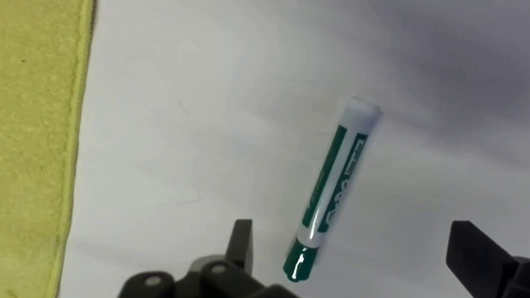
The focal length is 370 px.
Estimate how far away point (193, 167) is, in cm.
23.2
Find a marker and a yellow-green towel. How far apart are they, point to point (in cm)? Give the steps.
Marker: pixel (362, 114), depth ≈ 20.3 cm
Yellow-green towel: pixel (24, 35), depth ≈ 20.4 cm
Difference across the image ≈ 19.3 cm
Depth difference = 20.4 - 20.3 = 0.1 cm
Straight-line distance = √(difference across the image² + depth difference²) = √(19.3² + 0.1²) = 19.3 cm
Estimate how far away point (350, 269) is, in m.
0.26
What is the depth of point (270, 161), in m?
0.23
